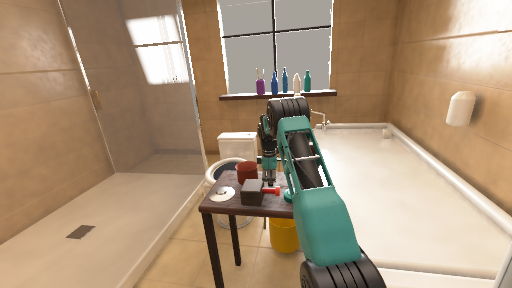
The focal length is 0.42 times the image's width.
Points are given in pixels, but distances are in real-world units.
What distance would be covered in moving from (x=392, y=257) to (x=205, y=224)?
2.991 ft

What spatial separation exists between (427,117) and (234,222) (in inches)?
75.66

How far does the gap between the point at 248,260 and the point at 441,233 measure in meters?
1.258

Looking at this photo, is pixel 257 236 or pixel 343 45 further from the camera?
pixel 343 45

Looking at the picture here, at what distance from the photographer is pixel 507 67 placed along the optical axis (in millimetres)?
1224

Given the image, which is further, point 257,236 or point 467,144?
point 257,236

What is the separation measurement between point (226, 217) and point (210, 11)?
8.776 feet

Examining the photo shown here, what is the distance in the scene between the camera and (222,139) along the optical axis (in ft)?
7.387

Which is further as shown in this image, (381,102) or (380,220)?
(381,102)

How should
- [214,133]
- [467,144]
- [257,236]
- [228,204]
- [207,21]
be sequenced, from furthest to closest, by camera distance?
[214,133]
[207,21]
[257,236]
[467,144]
[228,204]

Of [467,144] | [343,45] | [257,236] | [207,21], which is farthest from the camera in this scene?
[207,21]

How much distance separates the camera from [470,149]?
4.903 feet

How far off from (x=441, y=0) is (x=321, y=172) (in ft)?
5.568

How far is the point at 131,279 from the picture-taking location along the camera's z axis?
62.16 inches

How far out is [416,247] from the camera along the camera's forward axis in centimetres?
108.7

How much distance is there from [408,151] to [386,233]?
1.237m

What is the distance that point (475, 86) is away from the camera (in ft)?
4.763

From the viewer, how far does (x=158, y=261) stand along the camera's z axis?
1800mm

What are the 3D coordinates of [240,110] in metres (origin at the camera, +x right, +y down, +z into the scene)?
(-0.239, -0.517, 3.452)

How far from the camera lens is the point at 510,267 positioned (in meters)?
0.131

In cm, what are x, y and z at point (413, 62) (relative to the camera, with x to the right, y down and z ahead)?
(159.9, -82.8, 227.0)

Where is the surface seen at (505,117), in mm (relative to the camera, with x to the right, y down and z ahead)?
(1380, -147, 1236)

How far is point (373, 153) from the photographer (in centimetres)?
210.8
